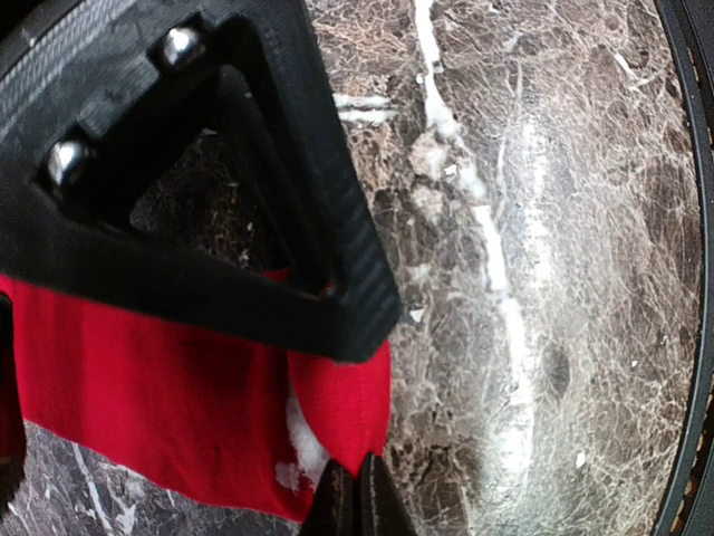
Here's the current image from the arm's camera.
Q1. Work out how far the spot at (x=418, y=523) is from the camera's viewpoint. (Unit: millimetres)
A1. 100mm from the camera.

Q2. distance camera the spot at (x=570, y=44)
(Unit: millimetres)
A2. The camera is 100mm from the spot at (x=570, y=44).

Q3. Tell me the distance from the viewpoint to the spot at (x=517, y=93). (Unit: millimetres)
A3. About 102mm.

